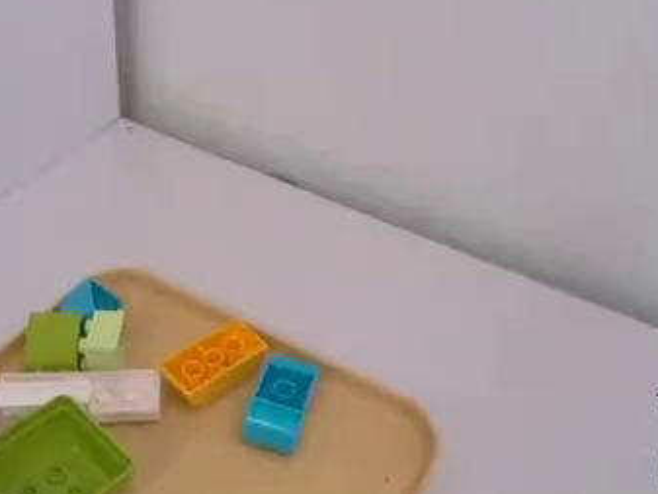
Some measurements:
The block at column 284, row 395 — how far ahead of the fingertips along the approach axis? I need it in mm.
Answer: 278
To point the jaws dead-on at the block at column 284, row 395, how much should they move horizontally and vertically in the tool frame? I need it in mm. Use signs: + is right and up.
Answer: -4, -260
